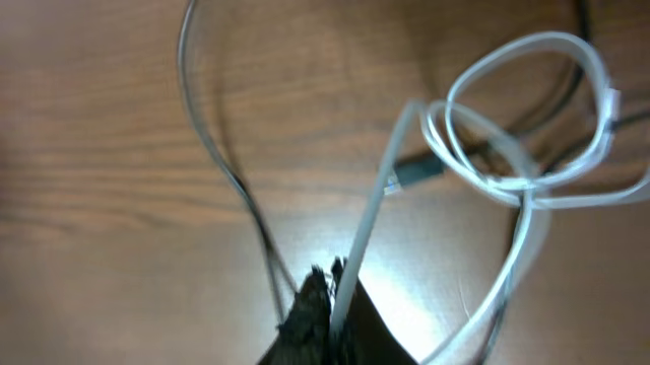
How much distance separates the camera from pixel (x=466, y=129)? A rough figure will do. 20 centimeters
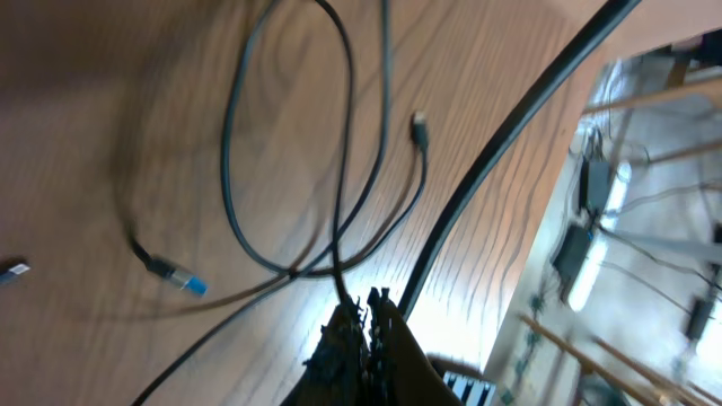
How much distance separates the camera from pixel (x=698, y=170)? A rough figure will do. 169 centimeters
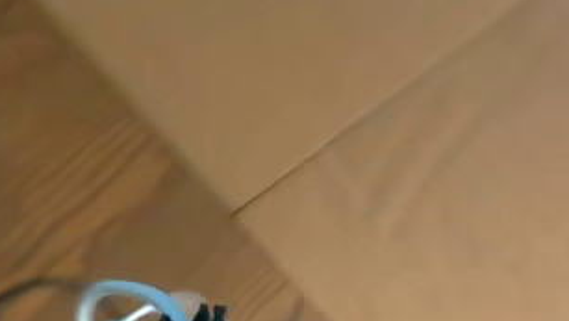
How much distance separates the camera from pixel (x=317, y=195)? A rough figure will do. 60 centimeters
